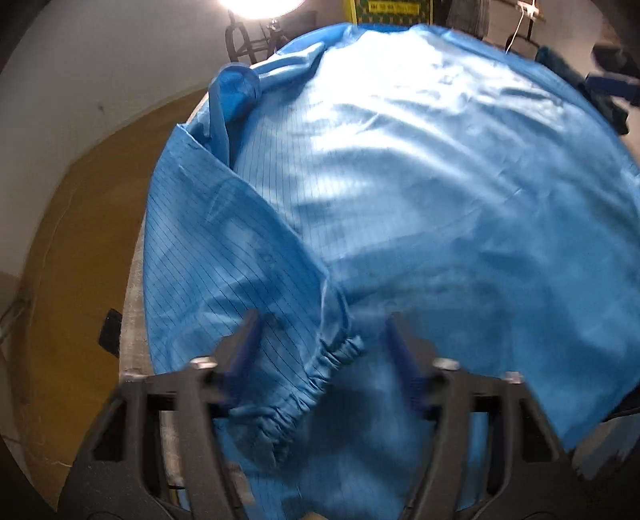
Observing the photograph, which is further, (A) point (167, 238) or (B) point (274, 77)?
(B) point (274, 77)

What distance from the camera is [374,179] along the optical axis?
0.17m

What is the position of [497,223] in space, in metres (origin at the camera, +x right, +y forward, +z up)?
(0.116, 0.131, 0.020)

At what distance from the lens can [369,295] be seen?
0.13 metres

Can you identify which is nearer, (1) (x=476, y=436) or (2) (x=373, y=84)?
(1) (x=476, y=436)

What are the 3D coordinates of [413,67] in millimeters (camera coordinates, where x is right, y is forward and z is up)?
(130, 255, 265)

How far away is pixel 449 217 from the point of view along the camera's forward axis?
14.2cm

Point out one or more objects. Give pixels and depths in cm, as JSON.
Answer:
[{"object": "elastic cuff", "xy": [316, 379], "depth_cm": 11.0}, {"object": "large shiny blue garment", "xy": [420, 168], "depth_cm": 16.4}]

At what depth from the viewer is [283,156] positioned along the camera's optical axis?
7.55 inches

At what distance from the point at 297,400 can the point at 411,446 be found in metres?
0.07

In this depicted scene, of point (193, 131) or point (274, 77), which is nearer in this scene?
point (193, 131)

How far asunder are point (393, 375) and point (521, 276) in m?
0.10

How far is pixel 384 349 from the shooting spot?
0.12m

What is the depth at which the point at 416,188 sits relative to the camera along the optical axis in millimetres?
158

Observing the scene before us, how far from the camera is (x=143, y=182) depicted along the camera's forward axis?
0.76 meters

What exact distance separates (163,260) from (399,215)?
16.4 centimetres

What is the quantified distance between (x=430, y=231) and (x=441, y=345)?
6.9 cm

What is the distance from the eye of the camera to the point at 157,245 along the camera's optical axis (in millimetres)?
152
